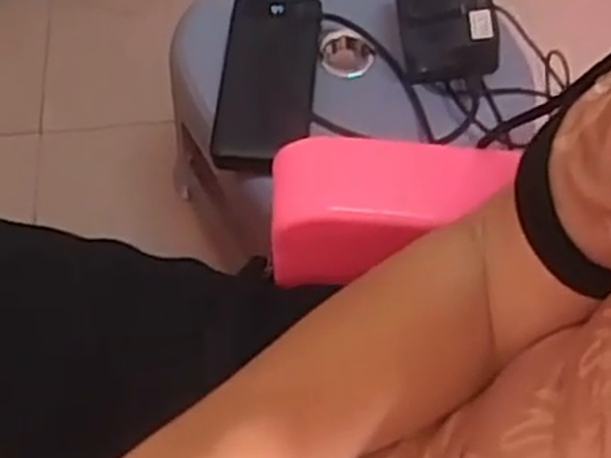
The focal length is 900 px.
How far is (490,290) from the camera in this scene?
1.303 ft

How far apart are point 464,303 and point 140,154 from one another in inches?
30.01

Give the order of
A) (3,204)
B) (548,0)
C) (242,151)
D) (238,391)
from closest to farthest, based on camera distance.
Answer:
(238,391) < (242,151) < (3,204) < (548,0)

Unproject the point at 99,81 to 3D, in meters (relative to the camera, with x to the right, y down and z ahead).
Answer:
(-0.254, -0.182, 1.096)

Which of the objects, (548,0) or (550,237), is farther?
(548,0)

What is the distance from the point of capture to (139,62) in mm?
1113

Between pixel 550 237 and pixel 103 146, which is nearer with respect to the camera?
pixel 550 237

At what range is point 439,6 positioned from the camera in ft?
2.221

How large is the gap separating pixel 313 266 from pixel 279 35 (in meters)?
0.266

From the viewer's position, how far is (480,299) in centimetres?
39.6

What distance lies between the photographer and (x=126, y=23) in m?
1.136

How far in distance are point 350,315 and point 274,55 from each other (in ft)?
1.202

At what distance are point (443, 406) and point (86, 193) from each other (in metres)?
0.783

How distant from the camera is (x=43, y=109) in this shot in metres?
1.070

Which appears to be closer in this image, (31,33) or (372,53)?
(372,53)

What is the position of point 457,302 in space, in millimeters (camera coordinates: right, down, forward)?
(66, 32, 390)

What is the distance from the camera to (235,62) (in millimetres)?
698

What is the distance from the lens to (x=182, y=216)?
3.713 ft

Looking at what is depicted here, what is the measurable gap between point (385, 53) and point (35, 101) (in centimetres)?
52.0

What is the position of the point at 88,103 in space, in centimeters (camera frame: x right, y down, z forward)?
(-26.4, -15.3, 108.1)

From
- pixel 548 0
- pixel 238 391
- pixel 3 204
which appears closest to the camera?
pixel 238 391

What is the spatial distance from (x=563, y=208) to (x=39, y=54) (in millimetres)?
897

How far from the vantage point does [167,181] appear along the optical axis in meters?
1.109
